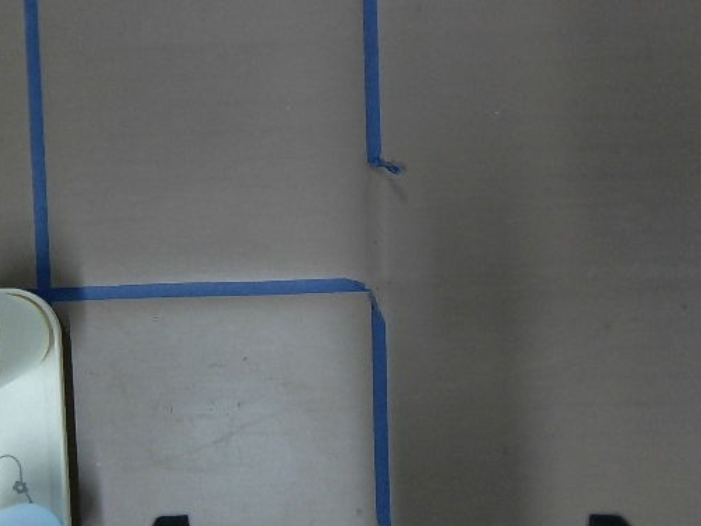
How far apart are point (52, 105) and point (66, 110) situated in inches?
0.42

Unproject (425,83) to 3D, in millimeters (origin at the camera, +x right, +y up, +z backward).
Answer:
(52, 124, -459)

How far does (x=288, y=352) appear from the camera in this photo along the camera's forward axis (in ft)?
1.512

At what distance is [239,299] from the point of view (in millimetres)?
462

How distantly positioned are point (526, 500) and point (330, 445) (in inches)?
5.69

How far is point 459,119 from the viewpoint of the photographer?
1.503 ft

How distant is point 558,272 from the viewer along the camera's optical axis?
0.456m

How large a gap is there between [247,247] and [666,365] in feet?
1.002

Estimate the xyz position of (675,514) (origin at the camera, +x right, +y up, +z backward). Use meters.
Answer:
(0.229, -0.177, -0.452)

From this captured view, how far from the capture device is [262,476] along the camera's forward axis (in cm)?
46.1

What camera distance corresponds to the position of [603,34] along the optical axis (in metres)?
0.456

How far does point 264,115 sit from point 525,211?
194 mm

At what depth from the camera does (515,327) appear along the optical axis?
456 mm

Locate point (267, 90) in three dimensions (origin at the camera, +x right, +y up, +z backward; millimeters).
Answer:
(-59, 121, -462)

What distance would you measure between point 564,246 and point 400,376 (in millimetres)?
146

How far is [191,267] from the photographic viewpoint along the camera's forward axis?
1.521 ft

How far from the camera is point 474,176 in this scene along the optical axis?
1.502 feet

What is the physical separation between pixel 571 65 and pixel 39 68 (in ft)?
1.224
